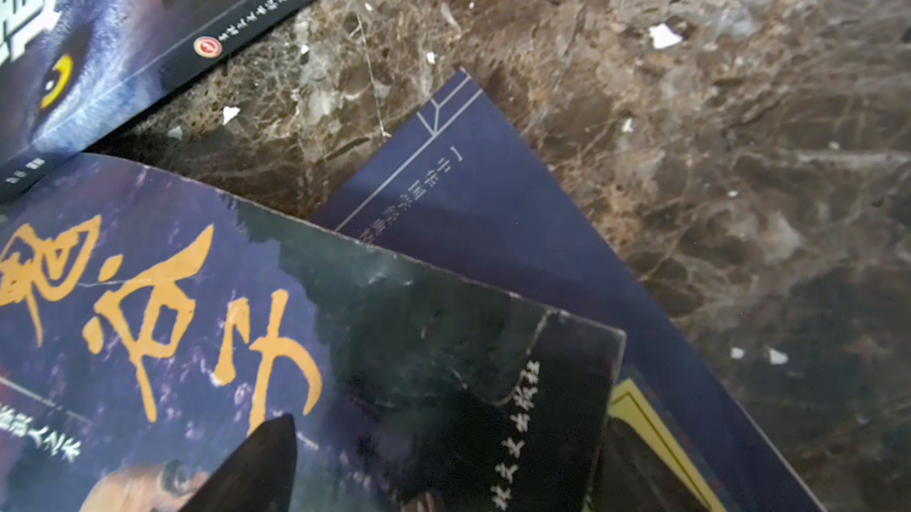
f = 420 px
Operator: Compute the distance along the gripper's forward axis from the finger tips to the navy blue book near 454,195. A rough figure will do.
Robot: 2 in in the pointing direction.
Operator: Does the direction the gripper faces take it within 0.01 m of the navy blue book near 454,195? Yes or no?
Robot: no
